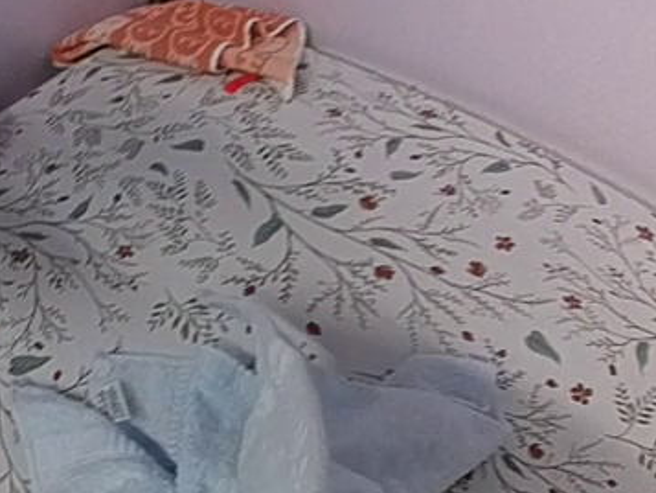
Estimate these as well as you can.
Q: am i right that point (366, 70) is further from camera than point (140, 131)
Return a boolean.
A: True
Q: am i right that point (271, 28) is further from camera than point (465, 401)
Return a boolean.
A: True
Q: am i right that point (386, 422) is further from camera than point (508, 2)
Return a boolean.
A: False
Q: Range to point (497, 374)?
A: Around 0.418 m
